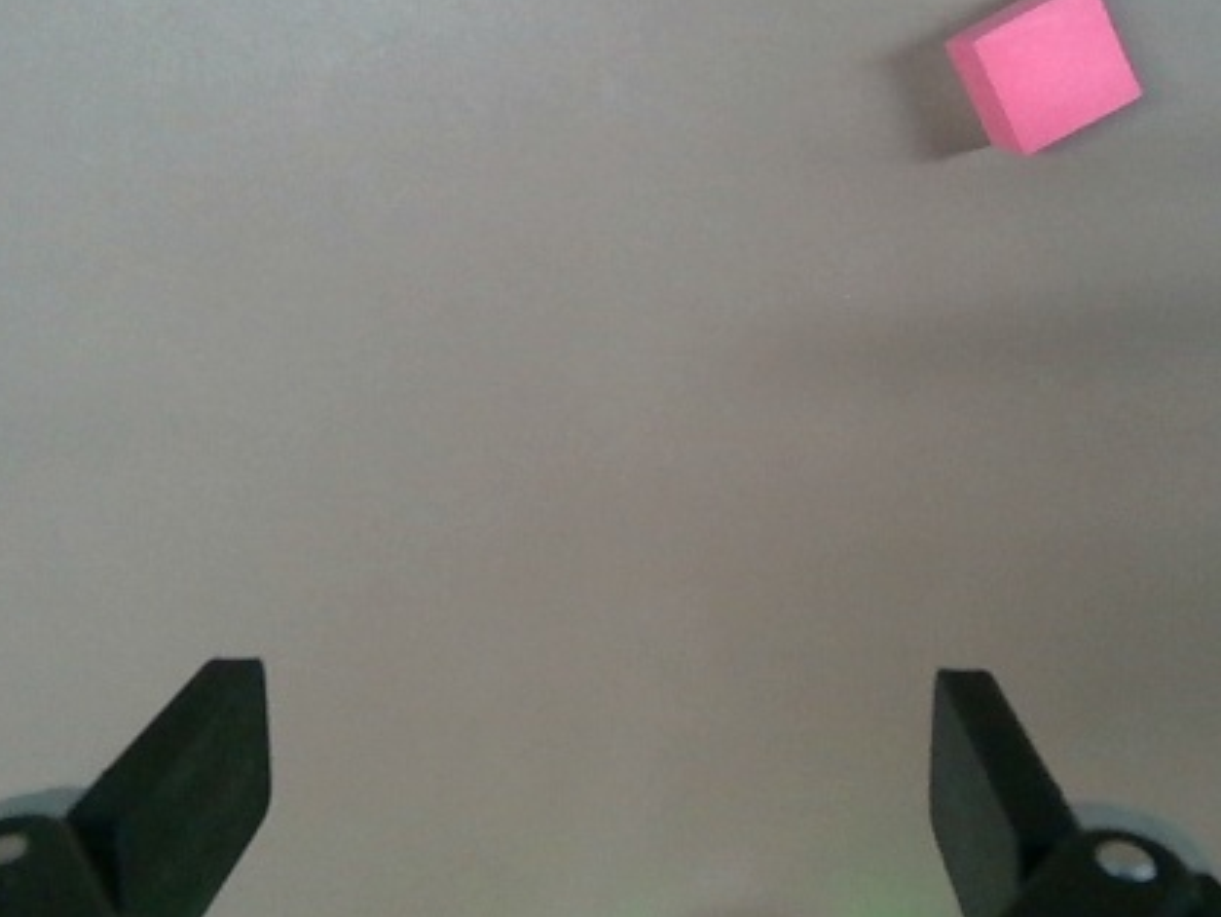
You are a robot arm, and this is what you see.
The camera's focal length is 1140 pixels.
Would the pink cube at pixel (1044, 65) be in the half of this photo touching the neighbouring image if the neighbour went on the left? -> no
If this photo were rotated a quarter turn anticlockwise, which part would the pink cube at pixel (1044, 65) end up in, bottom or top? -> top
